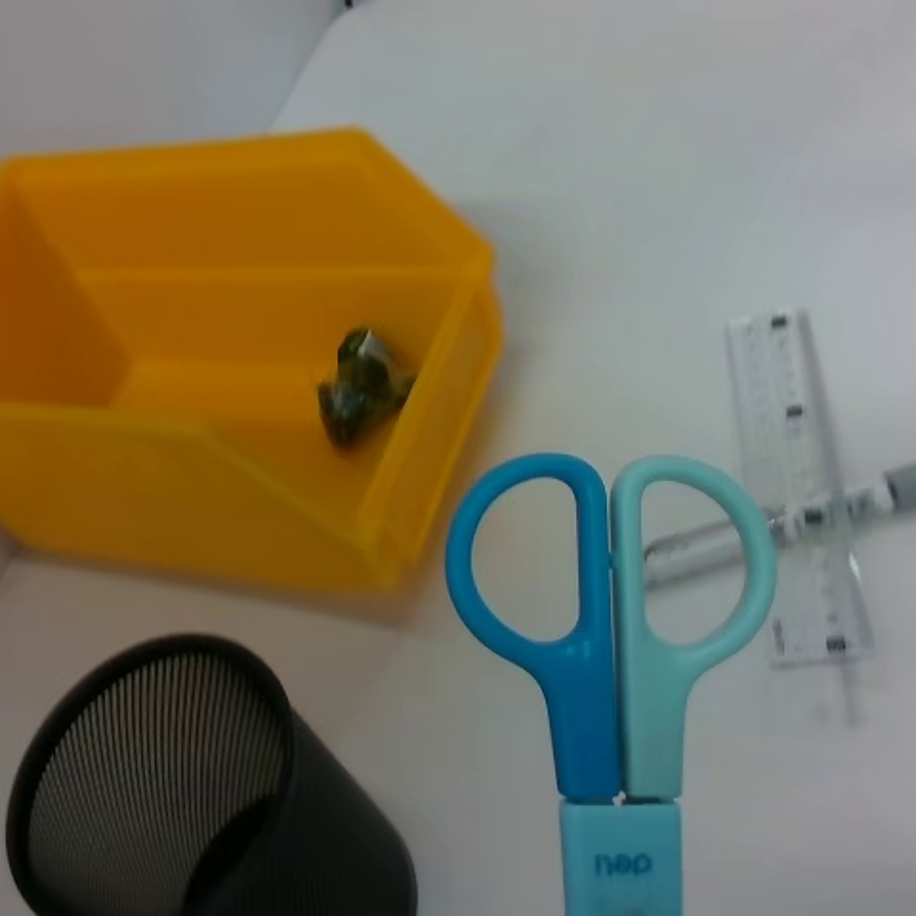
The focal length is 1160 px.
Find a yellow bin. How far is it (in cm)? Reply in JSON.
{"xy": [105, 357], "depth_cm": 55.8}
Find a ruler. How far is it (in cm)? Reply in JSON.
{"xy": [792, 468], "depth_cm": 40.3}
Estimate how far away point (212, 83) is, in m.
0.635
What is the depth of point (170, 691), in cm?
33.7
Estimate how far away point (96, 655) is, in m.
0.476
